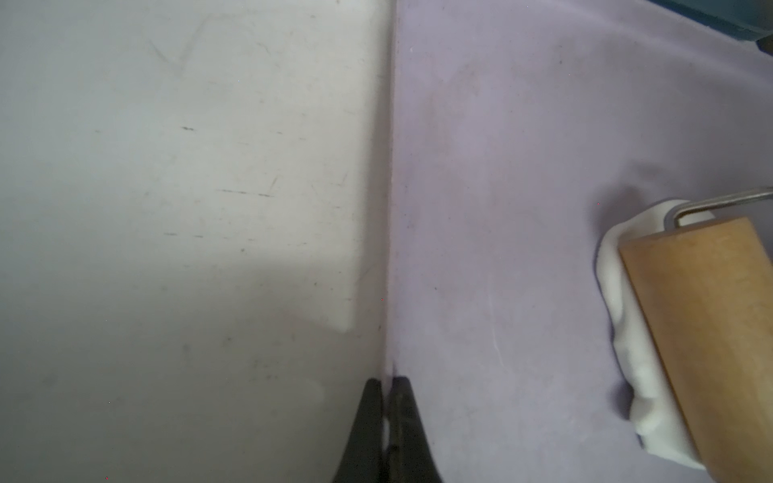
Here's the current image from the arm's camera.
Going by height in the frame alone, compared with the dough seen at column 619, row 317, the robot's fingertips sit lower.
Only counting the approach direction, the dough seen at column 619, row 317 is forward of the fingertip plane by 28 mm.
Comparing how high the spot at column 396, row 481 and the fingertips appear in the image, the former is lower.
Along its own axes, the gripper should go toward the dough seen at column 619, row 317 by 104 mm to the right and 5 mm up.
